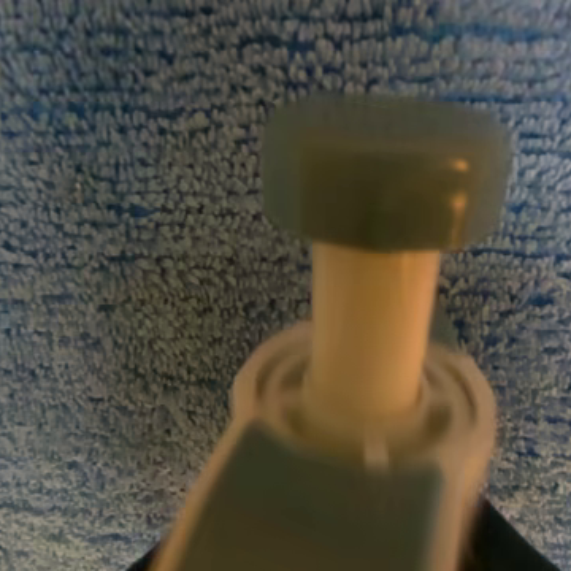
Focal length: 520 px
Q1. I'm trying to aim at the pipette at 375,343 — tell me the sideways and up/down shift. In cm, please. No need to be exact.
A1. right: 1 and up: 3

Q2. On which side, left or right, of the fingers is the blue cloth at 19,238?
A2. left

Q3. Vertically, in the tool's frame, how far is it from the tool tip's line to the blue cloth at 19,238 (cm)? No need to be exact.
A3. up: 4

